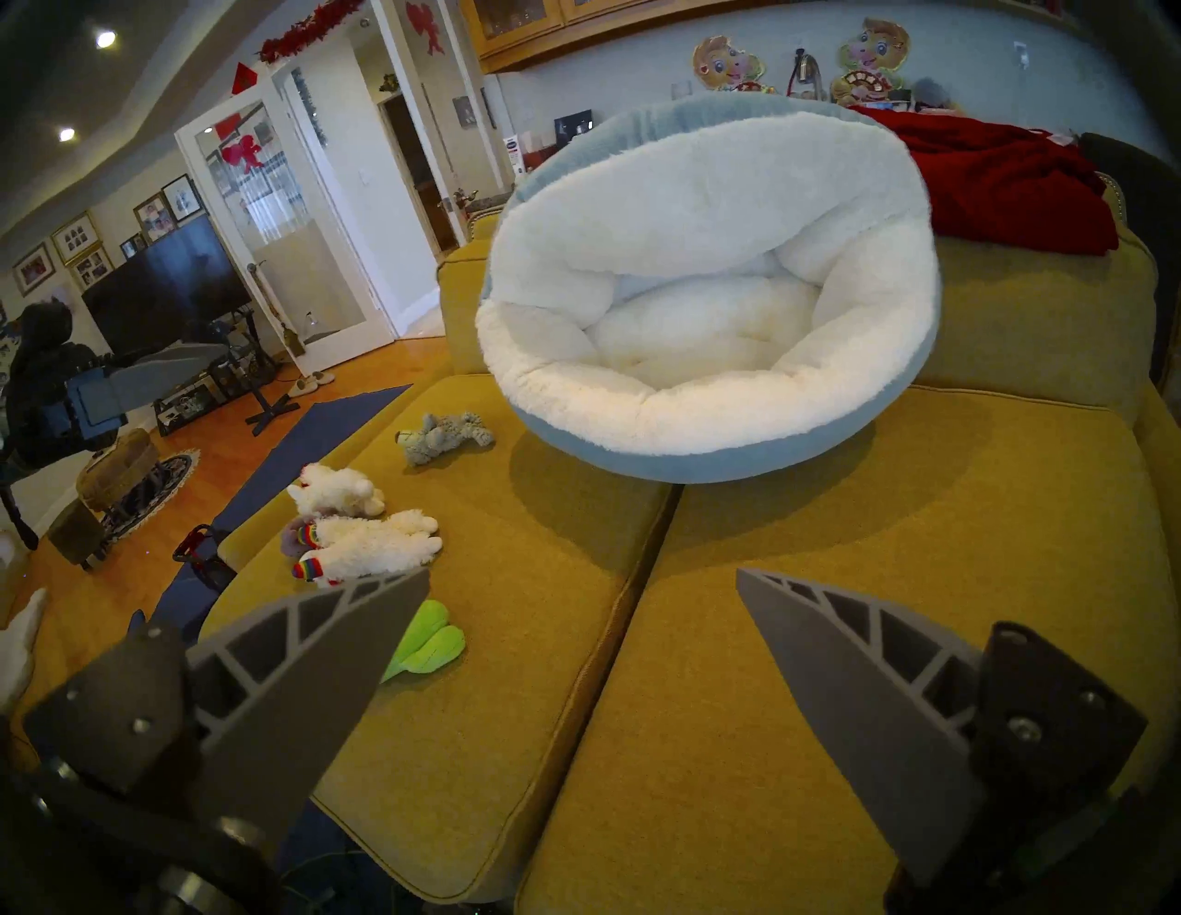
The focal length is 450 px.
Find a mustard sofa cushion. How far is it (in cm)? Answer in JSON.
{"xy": [974, 509], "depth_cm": 37.6}
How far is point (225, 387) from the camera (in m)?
3.477
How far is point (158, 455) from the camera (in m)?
2.616
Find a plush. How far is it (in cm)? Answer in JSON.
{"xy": [440, 433], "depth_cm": 64.3}
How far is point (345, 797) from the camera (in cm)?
35.6
